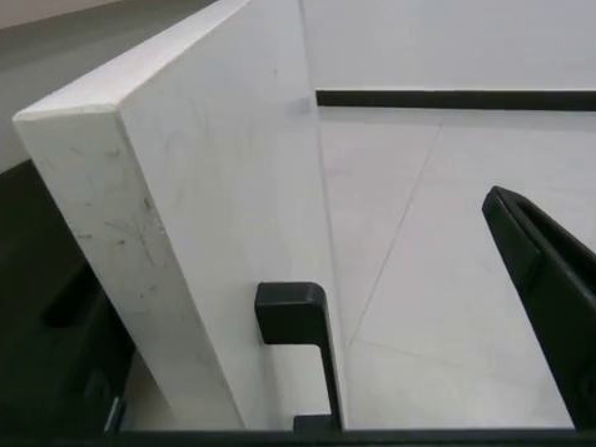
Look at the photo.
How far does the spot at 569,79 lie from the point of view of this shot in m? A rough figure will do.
1.4 m

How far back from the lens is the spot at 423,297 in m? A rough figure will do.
1.0 m

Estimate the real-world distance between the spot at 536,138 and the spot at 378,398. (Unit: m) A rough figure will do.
1.1 m

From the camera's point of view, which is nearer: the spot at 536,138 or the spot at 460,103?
the spot at 536,138

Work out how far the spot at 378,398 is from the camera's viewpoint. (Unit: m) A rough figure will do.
0.8 m

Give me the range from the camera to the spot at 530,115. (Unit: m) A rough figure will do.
1.5 m

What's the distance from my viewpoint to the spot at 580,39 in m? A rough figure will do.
1.4 m

